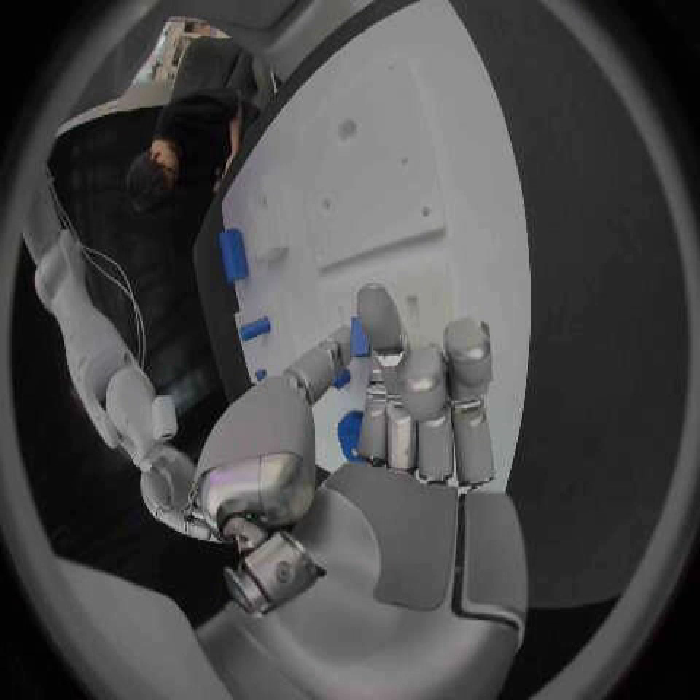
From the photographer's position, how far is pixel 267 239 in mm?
186

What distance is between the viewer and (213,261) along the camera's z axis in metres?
0.362

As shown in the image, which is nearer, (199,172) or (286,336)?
(286,336)

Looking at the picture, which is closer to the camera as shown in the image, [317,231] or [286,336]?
[317,231]

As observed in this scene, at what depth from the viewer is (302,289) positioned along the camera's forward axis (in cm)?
20.1

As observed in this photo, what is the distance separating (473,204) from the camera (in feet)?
0.313

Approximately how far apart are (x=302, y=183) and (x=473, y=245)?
15.1 centimetres

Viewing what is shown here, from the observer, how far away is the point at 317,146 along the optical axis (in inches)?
5.40

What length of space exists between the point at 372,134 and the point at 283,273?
148 mm

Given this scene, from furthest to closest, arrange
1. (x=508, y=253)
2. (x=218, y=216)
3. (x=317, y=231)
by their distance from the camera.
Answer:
(x=218, y=216)
(x=317, y=231)
(x=508, y=253)

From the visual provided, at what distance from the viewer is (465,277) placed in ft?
0.366

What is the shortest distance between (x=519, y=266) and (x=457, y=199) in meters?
0.050

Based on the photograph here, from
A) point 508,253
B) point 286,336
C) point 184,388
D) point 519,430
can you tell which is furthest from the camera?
point 184,388

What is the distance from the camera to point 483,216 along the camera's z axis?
0.094m

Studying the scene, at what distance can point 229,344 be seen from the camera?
0.407m

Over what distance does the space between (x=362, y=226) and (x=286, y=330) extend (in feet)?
0.443

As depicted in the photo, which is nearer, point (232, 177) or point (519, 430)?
point (519, 430)

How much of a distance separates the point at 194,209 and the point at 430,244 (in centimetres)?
131.1

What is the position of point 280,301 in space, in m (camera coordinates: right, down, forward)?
(-0.084, -0.046, 0.219)

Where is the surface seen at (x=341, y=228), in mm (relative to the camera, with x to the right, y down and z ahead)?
(-9, -78, 147)

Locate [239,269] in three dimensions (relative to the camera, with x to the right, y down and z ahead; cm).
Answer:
(-16.1, -9.2, 24.6)

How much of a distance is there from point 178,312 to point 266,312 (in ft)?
2.707

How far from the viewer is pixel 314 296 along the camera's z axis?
0.632 ft
